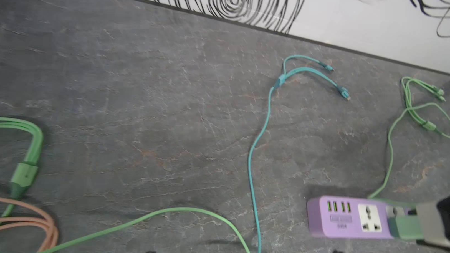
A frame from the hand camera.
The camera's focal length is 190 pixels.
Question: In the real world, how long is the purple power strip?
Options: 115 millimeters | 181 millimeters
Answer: 115 millimeters

